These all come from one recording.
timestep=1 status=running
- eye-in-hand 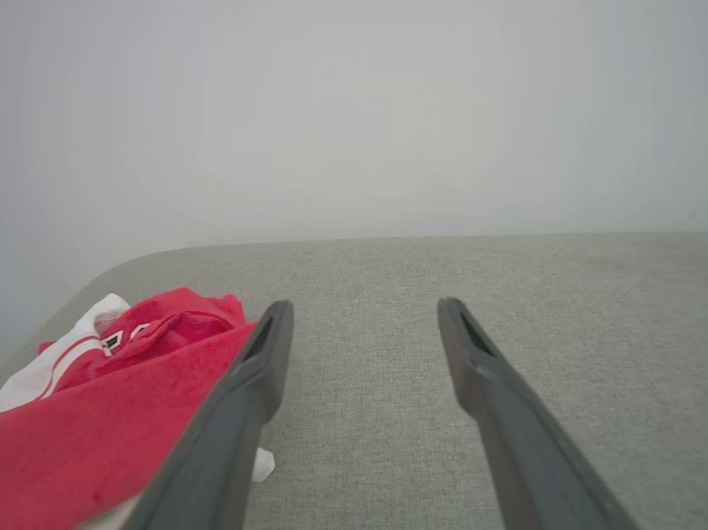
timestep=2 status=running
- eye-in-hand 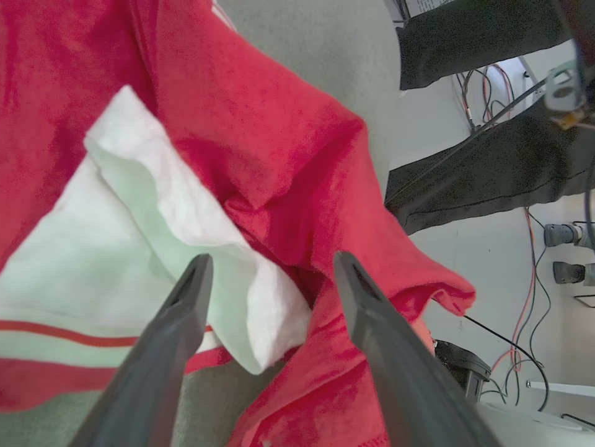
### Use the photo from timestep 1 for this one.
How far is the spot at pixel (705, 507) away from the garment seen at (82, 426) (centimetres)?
31.5 centimeters

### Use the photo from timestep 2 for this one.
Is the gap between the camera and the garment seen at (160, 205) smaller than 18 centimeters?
yes

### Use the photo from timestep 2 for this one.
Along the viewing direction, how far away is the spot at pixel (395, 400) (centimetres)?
6.9 centimeters

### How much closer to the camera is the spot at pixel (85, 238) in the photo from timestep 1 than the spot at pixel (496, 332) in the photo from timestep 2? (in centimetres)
74.6 centimeters

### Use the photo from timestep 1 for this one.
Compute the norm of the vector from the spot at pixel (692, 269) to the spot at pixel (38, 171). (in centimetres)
89.6 centimeters

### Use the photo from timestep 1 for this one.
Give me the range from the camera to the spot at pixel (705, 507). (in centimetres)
16.3 centimeters

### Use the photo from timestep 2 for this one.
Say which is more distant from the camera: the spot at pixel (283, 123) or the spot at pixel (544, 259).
the spot at pixel (544, 259)

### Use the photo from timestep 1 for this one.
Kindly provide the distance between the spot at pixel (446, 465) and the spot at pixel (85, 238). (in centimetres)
70.2 centimeters

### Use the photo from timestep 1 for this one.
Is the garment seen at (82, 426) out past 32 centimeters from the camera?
no

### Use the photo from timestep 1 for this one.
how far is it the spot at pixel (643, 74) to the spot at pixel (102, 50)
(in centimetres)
75.9 centimeters

